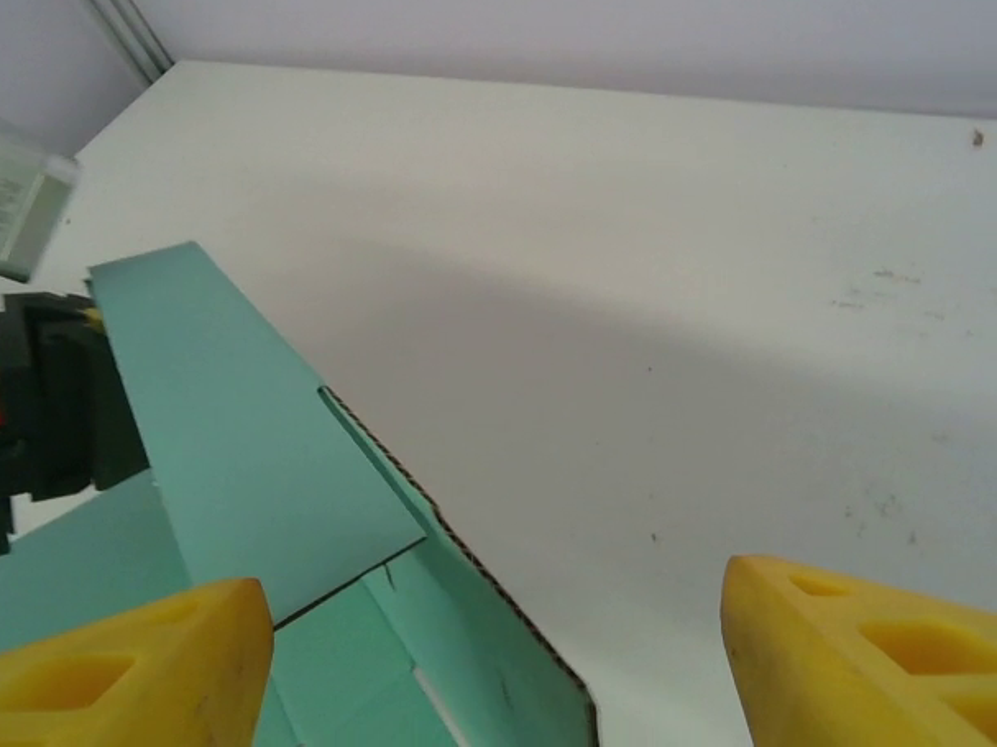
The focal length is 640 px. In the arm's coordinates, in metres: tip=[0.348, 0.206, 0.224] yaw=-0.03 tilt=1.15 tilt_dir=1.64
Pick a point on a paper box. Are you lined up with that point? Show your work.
Paper box: pixel (242, 435)
Where the gripper would land if it went straight down: below the picture
Error right in the picture ≈ -0.065 m
Error up in the picture ≈ 0.051 m
Picture right, in the arm's axes = (cos(yaw), sin(yaw)) = (cos(-0.03), sin(-0.03)) = (1.000, -0.030)
Picture up, in the arm's axes = (-sin(yaw), cos(yaw)) = (0.030, 1.000)
Move = error right * picture right + error up * picture up = -0.065 * (1.000, -0.030) + 0.051 * (0.030, 1.000) = (-0.063, 0.053) m
New position = tip + move = (0.348, 0.206) + (-0.063, 0.053) = (0.285, 0.259) m
Length of the move = sqrt((-0.063)^2 + 0.053^2) = 0.082 m
Lined up (within 0.02 m)? 0.082 >= 0.02, so no
